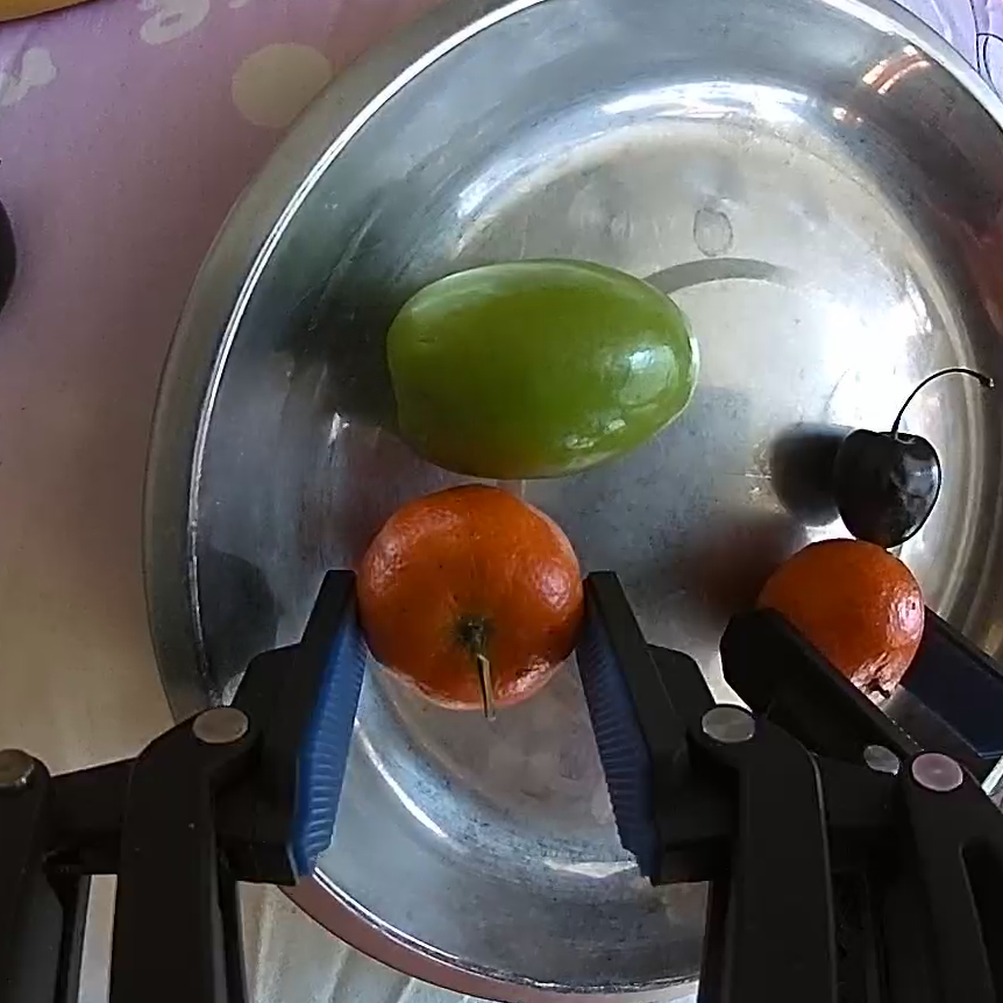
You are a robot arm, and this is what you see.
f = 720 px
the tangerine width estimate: 37 mm
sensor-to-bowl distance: 99 mm
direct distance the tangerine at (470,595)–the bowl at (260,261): 58 mm
